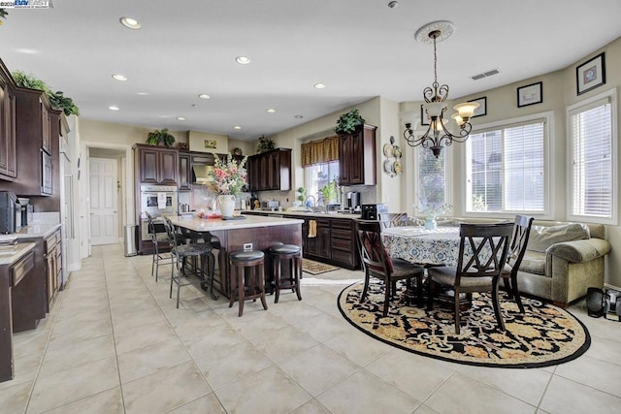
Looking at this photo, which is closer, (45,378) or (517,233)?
(45,378)

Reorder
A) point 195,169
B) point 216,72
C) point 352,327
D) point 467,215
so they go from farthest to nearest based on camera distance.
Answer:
point 195,169 > point 467,215 > point 216,72 > point 352,327

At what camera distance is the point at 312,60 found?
3592 mm

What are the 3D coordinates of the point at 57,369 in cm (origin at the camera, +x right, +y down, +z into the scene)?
(-172, 111, 198)

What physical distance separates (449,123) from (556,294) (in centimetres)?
310

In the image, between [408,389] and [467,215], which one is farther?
[467,215]

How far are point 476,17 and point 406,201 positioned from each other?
2984mm

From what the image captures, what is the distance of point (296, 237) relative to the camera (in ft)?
12.0

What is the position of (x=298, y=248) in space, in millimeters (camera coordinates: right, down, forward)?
(-137, 470, 3275)

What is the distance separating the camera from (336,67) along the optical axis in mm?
3783

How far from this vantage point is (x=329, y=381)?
1822mm

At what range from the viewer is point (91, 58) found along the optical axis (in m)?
3.44

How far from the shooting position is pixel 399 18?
2744 mm

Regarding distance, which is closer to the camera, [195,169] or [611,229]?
[611,229]

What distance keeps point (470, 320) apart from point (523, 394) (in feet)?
3.42

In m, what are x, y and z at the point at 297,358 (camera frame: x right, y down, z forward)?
(-0.09, 1.09, 2.09)

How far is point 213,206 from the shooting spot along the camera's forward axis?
4617 mm

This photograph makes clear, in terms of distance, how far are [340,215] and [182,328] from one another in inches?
115

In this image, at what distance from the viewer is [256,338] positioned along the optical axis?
2379 millimetres

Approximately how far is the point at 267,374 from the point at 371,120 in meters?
4.34

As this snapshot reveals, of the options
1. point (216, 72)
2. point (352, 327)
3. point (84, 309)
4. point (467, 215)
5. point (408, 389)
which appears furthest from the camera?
point (467, 215)

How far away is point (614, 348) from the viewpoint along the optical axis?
7.09 feet

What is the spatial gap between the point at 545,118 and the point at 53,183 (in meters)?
6.54
